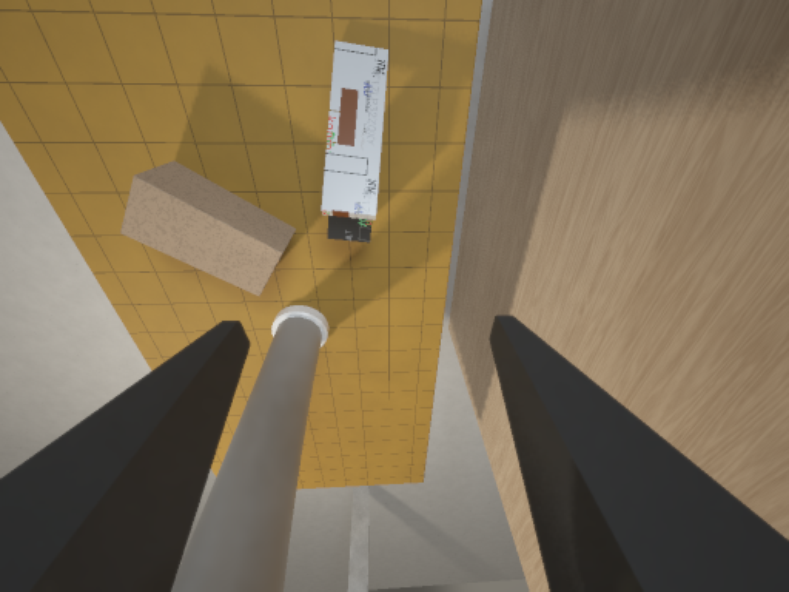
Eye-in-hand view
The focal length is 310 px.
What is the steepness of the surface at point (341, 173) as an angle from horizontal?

35 degrees.

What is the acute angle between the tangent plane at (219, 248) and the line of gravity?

90 degrees.

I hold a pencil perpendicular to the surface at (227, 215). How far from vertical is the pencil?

89 degrees.

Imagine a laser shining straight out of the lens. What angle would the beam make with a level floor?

56 degrees.

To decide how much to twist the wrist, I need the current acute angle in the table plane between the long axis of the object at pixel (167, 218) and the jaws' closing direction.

36 degrees.

